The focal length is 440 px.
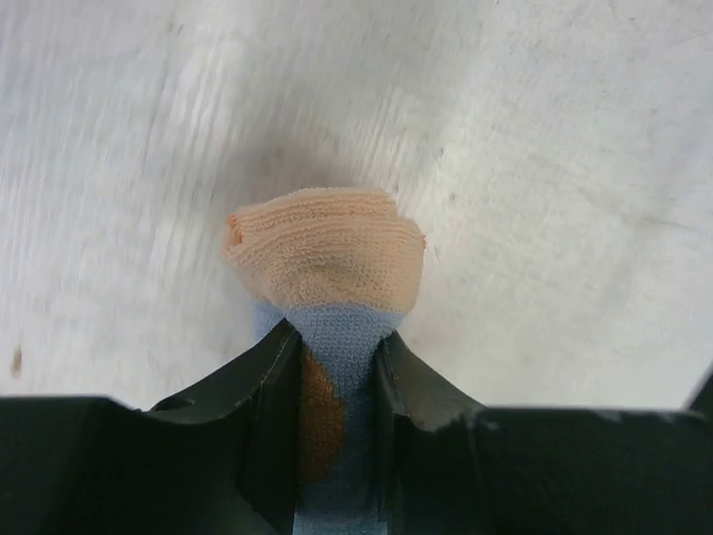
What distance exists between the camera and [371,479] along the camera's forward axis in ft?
0.36

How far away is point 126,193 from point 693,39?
244mm

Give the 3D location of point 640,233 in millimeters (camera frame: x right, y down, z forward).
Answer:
(143, -20, 216)

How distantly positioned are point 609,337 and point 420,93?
0.548ft

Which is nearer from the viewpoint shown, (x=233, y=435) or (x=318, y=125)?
(x=233, y=435)

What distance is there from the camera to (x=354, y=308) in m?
0.11

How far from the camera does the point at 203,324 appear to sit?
0.19m

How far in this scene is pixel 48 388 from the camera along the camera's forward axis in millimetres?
187

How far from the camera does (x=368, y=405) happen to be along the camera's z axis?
4.34 inches

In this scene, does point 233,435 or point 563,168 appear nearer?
point 233,435

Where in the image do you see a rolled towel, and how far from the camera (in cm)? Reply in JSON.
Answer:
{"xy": [323, 245], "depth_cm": 11.3}

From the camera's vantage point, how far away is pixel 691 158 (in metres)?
0.21

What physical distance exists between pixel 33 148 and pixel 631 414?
7.54 inches

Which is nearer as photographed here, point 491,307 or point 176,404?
point 176,404

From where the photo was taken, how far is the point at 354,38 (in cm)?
16.3

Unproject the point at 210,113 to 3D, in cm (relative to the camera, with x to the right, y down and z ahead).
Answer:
(-5.4, -5.9, 16.2)

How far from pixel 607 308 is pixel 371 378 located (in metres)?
0.17

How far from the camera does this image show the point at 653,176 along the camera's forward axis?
8.13 inches
